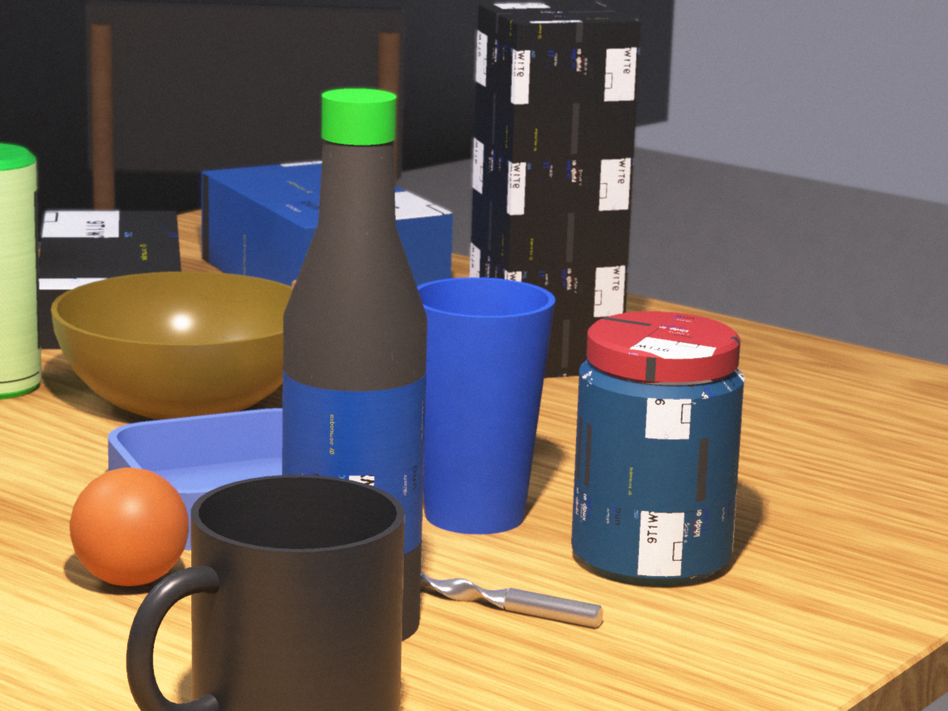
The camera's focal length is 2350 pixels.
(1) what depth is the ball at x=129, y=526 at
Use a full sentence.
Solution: In this image, the depth of the ball at x=129, y=526 is roughly 3.3 ft.
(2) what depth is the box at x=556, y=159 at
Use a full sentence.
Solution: In this image, the depth of the box at x=556, y=159 is roughly 4.3 ft.
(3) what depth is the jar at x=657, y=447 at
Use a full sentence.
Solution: In this image, the depth of the jar at x=657, y=447 is roughly 3.4 ft.
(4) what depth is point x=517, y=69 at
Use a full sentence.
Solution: In this image, the depth of point x=517, y=69 is roughly 4.2 ft.
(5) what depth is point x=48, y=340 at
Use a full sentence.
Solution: In this image, the depth of point x=48, y=340 is roughly 4.5 ft.
